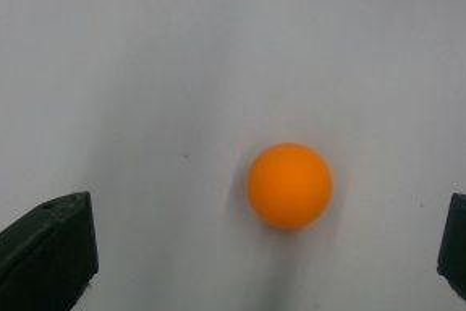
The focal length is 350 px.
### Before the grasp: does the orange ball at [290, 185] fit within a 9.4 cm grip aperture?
Yes

